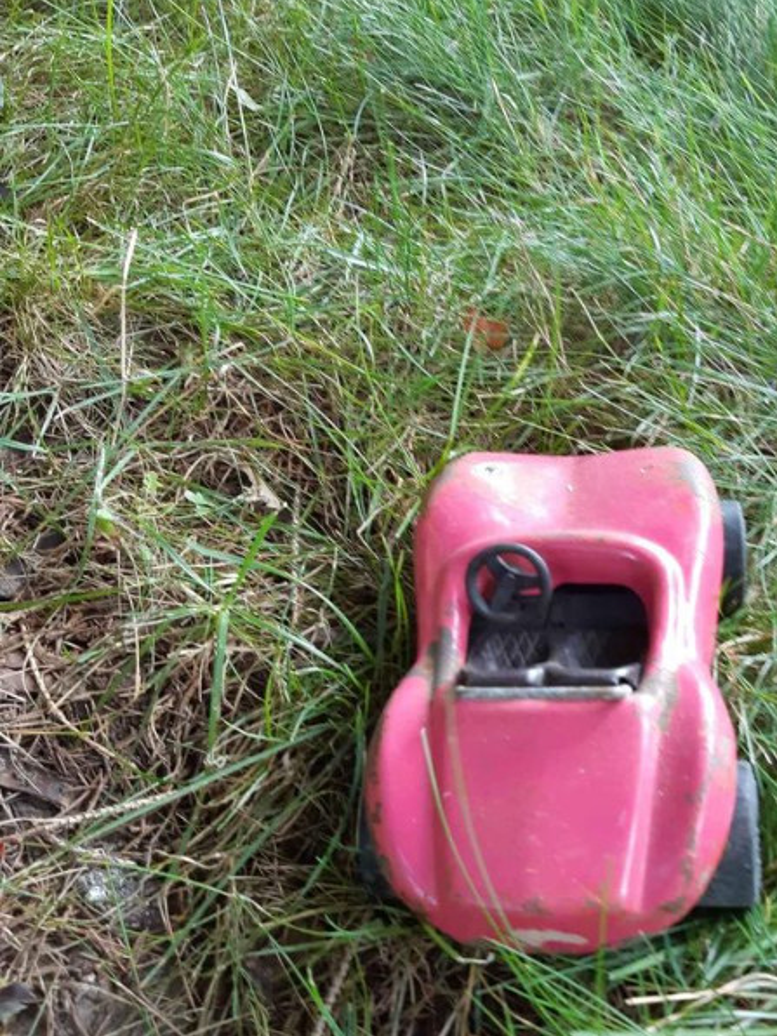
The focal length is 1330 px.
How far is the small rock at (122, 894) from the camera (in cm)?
40.8
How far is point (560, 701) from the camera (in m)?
0.371
